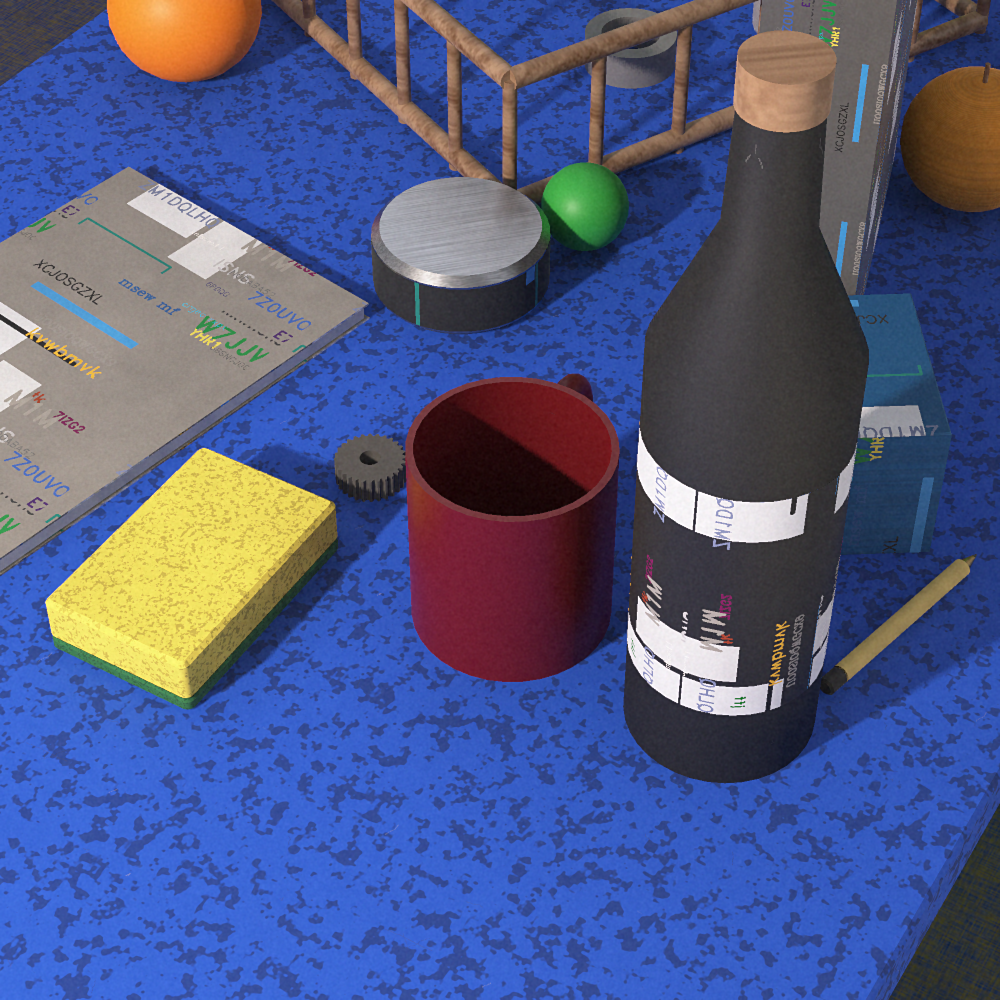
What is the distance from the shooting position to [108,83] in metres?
1.206

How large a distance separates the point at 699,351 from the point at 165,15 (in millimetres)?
525

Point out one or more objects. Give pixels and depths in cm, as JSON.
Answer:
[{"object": "can", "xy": [461, 255], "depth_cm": 104.1}, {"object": "sponge", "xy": [193, 577], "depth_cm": 90.2}]

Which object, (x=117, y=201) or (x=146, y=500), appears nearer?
(x=146, y=500)

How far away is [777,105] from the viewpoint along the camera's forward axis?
2.211ft

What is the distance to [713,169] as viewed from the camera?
115.0cm

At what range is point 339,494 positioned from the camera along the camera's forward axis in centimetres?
97.6

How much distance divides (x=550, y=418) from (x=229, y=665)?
0.163 meters

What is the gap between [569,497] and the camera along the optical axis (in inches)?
36.43

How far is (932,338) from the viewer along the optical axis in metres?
1.052

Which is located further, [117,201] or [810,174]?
[117,201]

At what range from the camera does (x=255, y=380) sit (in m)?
1.016

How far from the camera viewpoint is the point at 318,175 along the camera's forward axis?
1.146 metres

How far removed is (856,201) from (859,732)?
8.88 inches

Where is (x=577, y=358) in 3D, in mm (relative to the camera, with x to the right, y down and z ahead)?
(36, -66, 1042)

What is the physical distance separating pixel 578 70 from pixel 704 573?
50.3 cm

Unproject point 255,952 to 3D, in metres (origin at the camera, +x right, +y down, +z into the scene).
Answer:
(-0.088, 0.163, 0.805)

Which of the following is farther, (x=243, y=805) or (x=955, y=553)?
(x=955, y=553)
